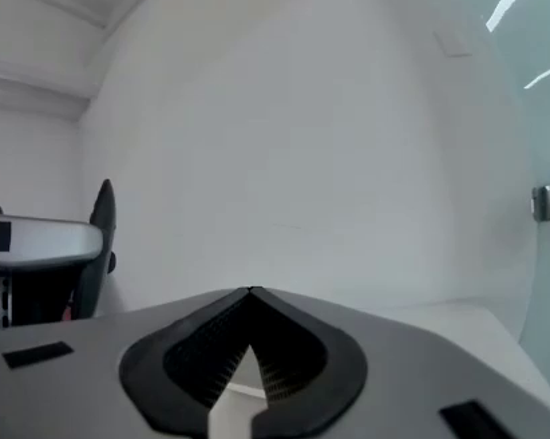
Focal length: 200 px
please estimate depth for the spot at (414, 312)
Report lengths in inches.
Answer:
The spot at (414, 312) sits about 19.3in away.
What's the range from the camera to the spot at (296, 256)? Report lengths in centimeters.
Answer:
It's about 59.5cm away.
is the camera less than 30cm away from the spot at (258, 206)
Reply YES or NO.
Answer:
NO
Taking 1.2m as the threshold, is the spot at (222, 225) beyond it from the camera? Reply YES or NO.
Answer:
NO
